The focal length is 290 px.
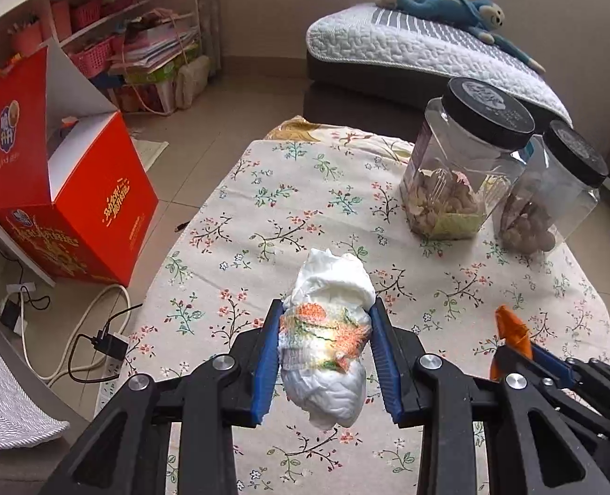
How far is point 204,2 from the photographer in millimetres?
759

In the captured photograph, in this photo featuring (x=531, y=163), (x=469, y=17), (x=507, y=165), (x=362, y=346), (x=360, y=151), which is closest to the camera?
(x=362, y=346)

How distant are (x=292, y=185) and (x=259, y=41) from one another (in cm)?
97.6

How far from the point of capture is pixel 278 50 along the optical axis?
38.15 inches

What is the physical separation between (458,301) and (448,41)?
0.504m

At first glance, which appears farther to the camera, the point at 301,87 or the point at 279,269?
the point at 301,87

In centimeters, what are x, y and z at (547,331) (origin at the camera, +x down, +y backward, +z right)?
(10.3, -24.0, 28.1)

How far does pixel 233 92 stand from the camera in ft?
3.218

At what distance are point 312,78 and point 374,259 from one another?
433mm

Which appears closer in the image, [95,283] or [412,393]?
[412,393]

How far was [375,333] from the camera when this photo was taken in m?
0.101

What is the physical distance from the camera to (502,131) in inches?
6.98

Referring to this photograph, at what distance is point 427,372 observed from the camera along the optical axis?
70mm

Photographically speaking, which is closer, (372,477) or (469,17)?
(372,477)

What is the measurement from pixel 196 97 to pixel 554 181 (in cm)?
114.7

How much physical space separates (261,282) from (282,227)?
0.221 ft

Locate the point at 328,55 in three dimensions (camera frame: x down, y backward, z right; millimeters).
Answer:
(-356, -451, 36)

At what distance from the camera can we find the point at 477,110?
18.3 cm

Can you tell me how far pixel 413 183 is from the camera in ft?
0.989

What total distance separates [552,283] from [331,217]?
0.990 feet

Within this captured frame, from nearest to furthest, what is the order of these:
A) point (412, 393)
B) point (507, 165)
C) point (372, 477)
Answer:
point (412, 393), point (372, 477), point (507, 165)

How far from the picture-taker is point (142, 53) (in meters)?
0.652

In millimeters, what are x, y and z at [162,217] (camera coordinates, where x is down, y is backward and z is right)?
(-73, -658, -355)
